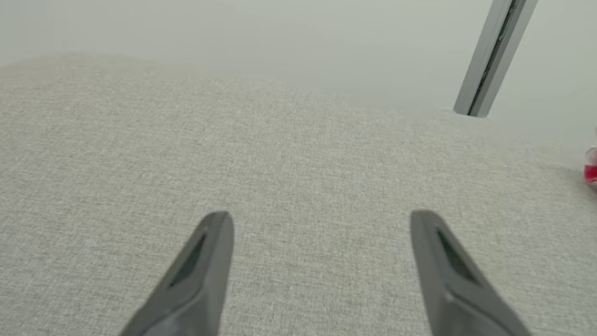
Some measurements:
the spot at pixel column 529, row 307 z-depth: 22.6 cm
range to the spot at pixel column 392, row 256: 24.7 cm
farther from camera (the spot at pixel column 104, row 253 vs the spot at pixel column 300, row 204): the spot at pixel column 300, row 204
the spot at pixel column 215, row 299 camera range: 8.6 cm
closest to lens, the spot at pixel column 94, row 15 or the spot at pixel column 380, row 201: the spot at pixel column 380, row 201
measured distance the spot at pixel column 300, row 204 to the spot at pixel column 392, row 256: 6.5 cm
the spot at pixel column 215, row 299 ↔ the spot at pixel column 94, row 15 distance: 86.8 cm
